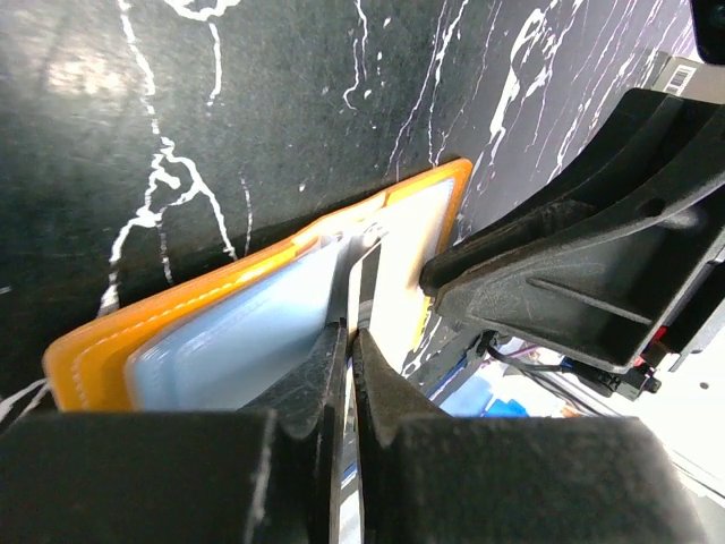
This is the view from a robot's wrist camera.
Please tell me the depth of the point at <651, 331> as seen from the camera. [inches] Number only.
6.4
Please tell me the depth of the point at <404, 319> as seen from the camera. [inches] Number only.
7.9
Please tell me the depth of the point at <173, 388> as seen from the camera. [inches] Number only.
3.9
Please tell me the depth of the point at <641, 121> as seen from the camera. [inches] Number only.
6.7
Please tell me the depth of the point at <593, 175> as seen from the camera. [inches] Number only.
6.9
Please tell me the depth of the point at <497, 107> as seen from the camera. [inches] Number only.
7.1
